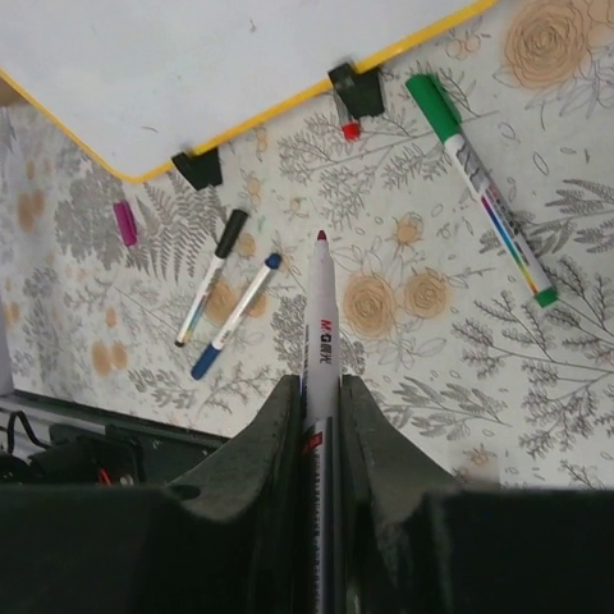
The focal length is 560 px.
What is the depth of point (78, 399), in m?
0.634
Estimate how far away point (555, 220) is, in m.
0.269
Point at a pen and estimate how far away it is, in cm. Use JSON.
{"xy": [238, 216], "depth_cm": 40.4}
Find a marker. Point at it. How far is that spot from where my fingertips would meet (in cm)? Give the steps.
Where the fingertips would meet: pixel (322, 381), depth ≈ 14.9 cm
Marker: pixel (422, 86), depth ≈ 29.4 cm
Forward = object depth − fingertip depth = 29.4 − 14.9 = 14.5 cm
Right of the fingertips ≈ 5.3 cm
Down from the fingertips ≈ -13.9 cm
Distance = √(forward² + right² + down²) = √(14.5² + 5.3² + (-13.9)²) = 20.8 cm
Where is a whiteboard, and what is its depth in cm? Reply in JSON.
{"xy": [155, 76], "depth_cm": 35.4}
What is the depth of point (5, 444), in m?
0.811
